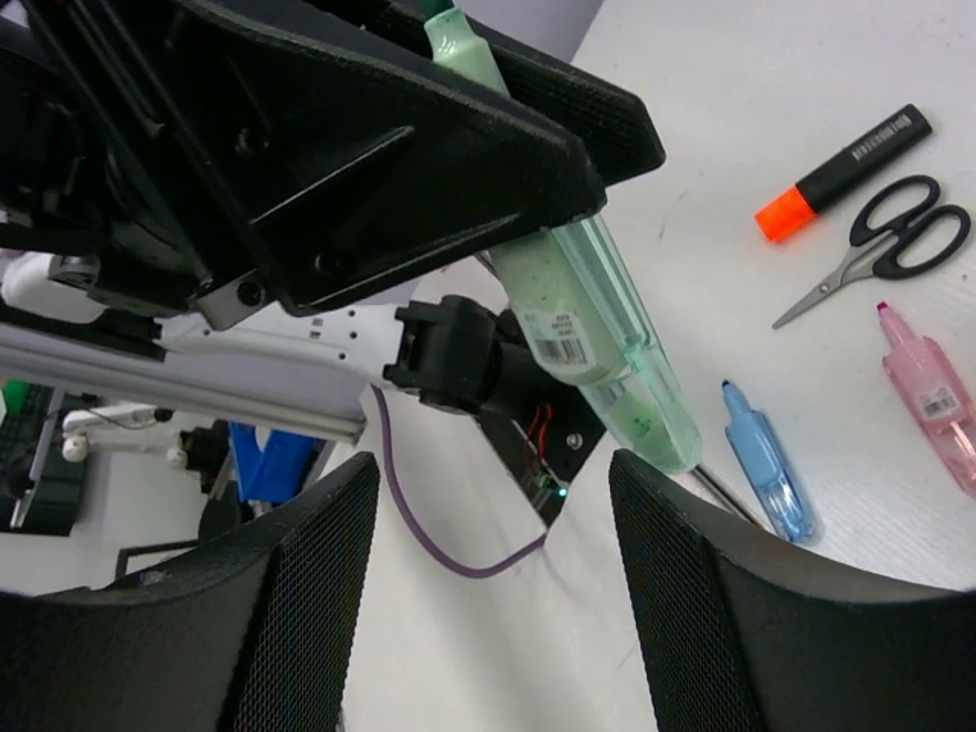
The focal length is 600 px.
Prompt: How far forward of the tool tip is the pink translucent marker, along the tool axis? (in inches)
Response: 4.7 in

Prompt: Where does the green highlighter at (577, 305) sit laterally compared with the fingertips? (in inches)
Response: Right by 0.6 in

Prompt: left shift needed to align gripper with the pink translucent marker? Reply YES or NO.
Response: NO

